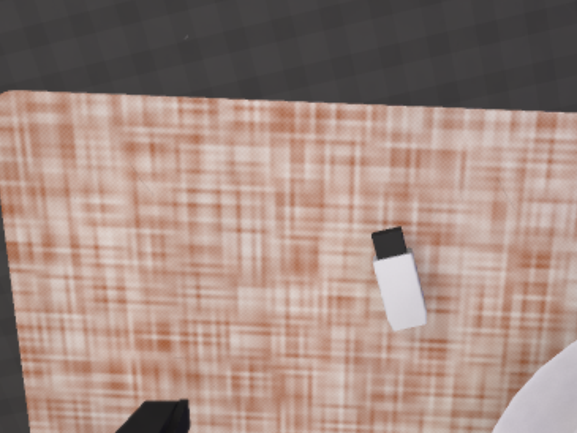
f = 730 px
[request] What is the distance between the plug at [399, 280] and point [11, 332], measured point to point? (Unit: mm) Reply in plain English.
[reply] Taking depth into account, the plug at [399, 280] and point [11, 332] are 196 millimetres apart.
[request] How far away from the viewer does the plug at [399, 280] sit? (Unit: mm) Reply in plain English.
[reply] The estimated depth of the plug at [399, 280] from the camera is 331 millimetres.
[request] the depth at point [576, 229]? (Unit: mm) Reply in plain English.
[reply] Looking through the camera, point [576, 229] is about 323 millimetres away.
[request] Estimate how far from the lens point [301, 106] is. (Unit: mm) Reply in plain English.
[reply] The distance from the camera to point [301, 106] comes out to 326 millimetres.
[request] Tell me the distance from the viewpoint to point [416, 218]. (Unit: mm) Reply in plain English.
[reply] The z-distance from the camera to point [416, 218] is 333 millimetres.
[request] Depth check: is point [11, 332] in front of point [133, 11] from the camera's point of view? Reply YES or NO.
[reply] NO
